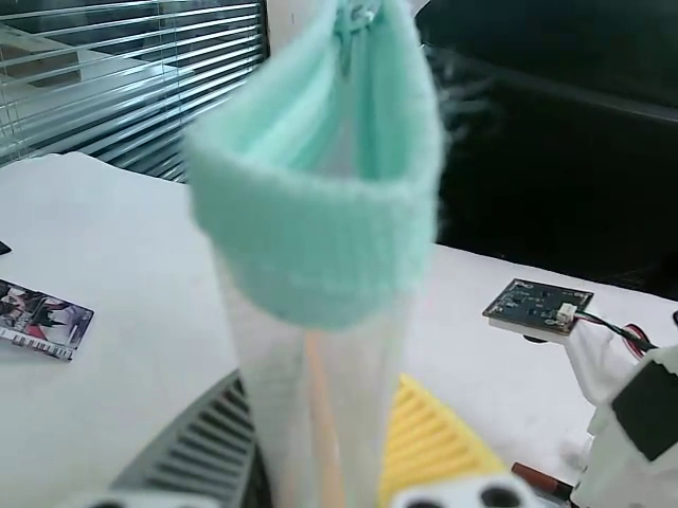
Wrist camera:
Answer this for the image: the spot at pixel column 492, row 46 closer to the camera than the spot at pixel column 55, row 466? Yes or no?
no
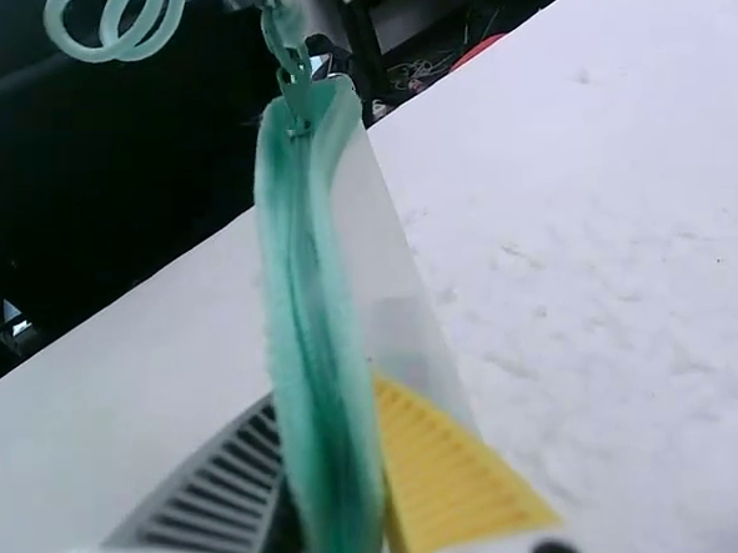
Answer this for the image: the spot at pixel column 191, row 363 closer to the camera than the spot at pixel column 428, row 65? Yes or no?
yes
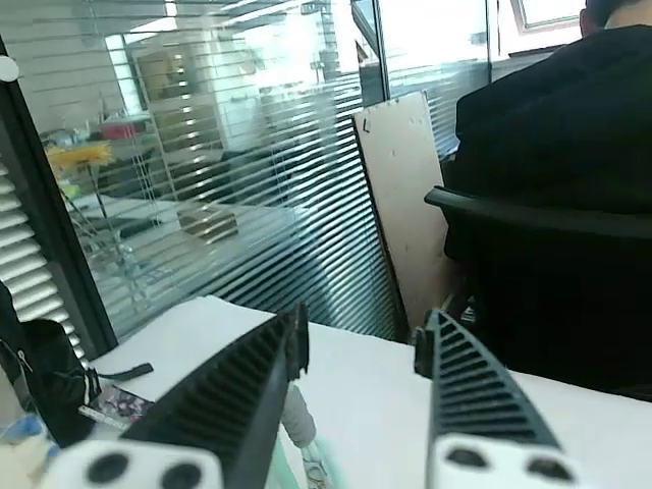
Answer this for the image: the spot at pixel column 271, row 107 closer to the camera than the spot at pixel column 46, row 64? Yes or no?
no
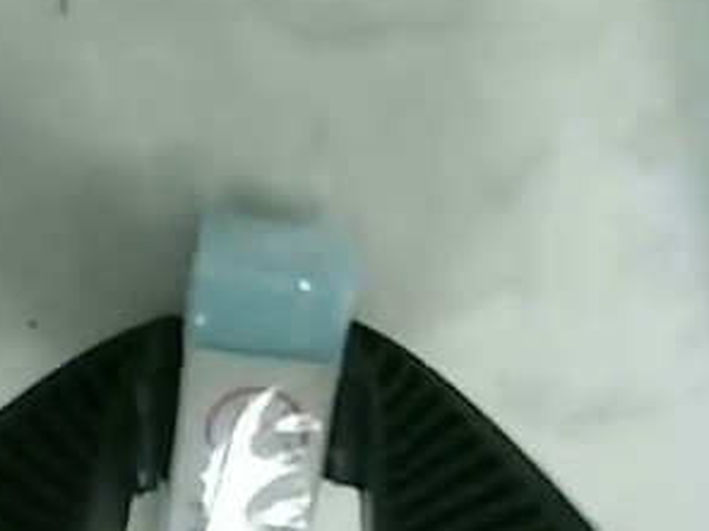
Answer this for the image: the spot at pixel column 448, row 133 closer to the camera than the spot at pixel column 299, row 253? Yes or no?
no
